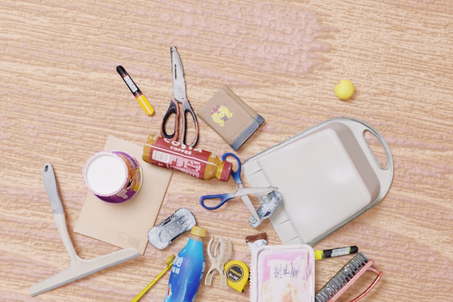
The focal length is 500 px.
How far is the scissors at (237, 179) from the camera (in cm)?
99.1
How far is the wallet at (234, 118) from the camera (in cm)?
101.6
